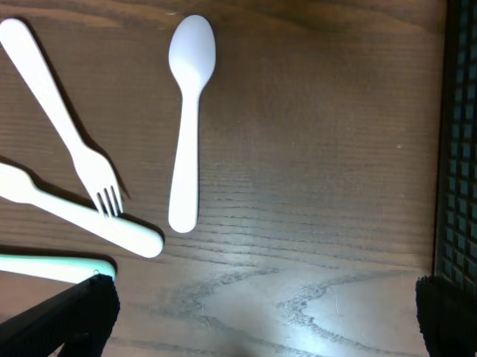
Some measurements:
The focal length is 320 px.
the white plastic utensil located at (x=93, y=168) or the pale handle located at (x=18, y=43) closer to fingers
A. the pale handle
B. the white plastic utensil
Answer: B
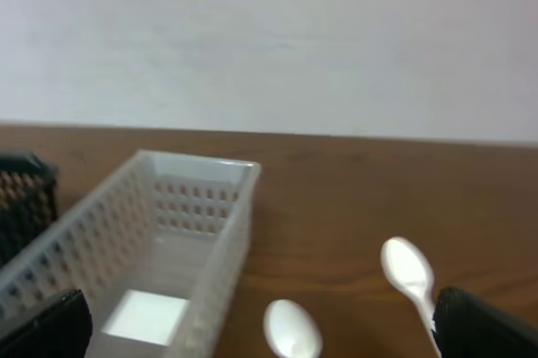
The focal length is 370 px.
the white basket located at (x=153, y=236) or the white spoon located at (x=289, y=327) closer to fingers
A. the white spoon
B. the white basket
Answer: A
